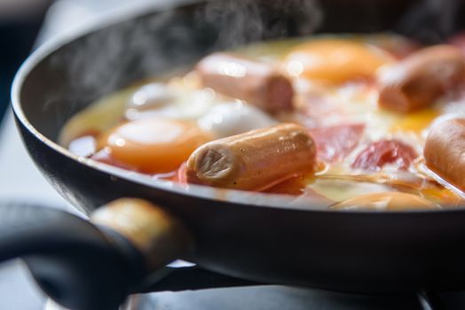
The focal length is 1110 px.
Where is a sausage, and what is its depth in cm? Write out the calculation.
Pixel: (254, 158)
Edge pixels: (186, 171), (315, 146)
Size in the image = √((315 - 186)² + (171 - 146)²) = 131 px
Real size ≈ 4.8 cm
Distance from the camera = focal length · real size / size in the image = 1110 · 4.8 / 131 = 40.7 cm
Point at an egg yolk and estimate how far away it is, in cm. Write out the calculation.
Pixel: (153, 143)
Edge pixels: (98, 147), (210, 139)
Size in the image = √((210 - 98)² + (147 - 139)²) = 112 px
Real size ≈ 4.6 cm
Distance from the camera = focal length · real size / size in the image = 1110 · 4.6 / 112 = 45.6 cm
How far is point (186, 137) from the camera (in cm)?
45.6
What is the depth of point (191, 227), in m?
0.357
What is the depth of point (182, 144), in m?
0.452
